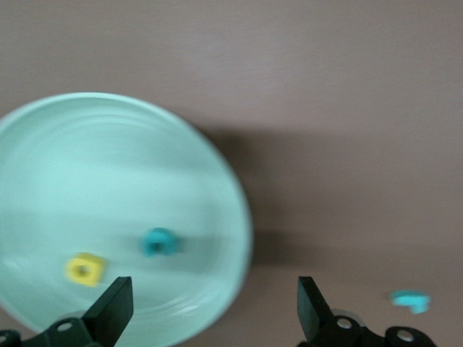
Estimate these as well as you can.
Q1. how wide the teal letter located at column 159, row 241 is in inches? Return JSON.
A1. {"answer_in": 1.0}

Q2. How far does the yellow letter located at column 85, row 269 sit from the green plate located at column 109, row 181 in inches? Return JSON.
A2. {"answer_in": 3.1}

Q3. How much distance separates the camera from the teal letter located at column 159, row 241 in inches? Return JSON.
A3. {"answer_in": 8.4}

